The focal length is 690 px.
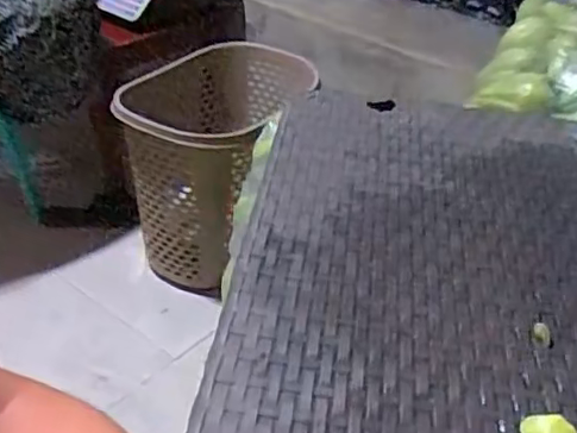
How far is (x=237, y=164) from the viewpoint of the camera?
1.198 m

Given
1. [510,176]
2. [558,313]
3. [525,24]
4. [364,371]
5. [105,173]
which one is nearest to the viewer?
[364,371]

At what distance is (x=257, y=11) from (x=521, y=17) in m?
0.649

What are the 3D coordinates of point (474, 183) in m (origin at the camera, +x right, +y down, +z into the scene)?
(0.161, -0.028, 0.591)

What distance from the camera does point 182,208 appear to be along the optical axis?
131.4 cm

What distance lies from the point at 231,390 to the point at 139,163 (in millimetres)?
946

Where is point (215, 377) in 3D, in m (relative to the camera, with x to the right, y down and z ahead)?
(-0.043, 0.095, 0.407)

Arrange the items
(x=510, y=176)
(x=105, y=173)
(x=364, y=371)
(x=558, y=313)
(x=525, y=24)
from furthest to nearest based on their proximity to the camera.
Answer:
(x=105, y=173), (x=525, y=24), (x=510, y=176), (x=558, y=313), (x=364, y=371)

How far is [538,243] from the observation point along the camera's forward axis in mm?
531

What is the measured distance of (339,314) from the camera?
454mm

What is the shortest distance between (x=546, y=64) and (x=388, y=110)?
0.548 metres

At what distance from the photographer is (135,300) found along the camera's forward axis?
142.3 centimetres

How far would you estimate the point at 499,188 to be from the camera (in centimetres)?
58.8

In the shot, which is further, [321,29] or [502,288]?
[321,29]

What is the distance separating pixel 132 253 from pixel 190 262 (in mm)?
159

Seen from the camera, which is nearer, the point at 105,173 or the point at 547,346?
the point at 547,346

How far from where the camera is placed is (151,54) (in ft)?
4.840

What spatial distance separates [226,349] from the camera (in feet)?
1.382

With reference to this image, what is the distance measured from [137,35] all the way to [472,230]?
1108mm

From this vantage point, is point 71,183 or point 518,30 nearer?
point 518,30

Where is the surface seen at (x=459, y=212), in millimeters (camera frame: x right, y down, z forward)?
(139, -3, 554)

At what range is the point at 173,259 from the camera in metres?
1.415

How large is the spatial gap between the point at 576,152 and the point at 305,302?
334mm
